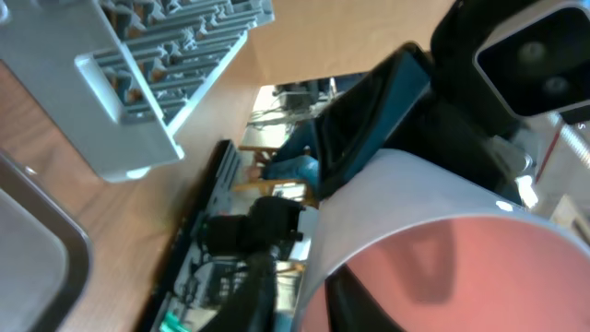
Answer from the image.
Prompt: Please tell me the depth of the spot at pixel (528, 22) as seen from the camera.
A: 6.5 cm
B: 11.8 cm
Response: B: 11.8 cm

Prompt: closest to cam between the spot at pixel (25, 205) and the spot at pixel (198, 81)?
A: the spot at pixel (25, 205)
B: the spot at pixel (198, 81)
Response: A: the spot at pixel (25, 205)

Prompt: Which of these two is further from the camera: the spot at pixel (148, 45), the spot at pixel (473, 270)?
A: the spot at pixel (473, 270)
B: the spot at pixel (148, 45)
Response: B: the spot at pixel (148, 45)

